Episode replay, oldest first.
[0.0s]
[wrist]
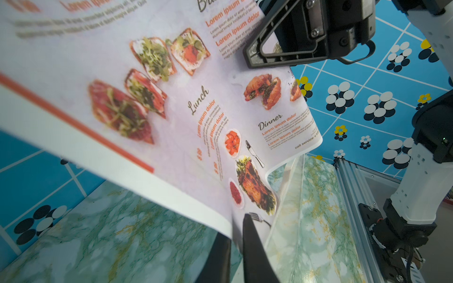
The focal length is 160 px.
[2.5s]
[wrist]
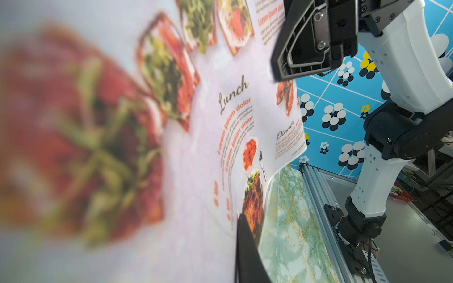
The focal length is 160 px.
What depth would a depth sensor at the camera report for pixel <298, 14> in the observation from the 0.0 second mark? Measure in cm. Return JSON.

{"value_cm": 13.5}

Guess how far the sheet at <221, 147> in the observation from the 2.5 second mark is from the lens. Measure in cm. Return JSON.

{"value_cm": 8.1}

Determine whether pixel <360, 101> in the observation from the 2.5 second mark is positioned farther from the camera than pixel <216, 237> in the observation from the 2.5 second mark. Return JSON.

{"value": true}

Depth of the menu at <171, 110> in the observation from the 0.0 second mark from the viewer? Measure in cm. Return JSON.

{"value_cm": 9.1}

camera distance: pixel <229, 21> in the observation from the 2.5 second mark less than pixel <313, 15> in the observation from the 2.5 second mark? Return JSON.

{"value": true}

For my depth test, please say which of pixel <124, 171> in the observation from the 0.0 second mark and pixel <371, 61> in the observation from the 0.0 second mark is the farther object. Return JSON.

{"value": "pixel <371, 61> in the observation from the 0.0 second mark"}

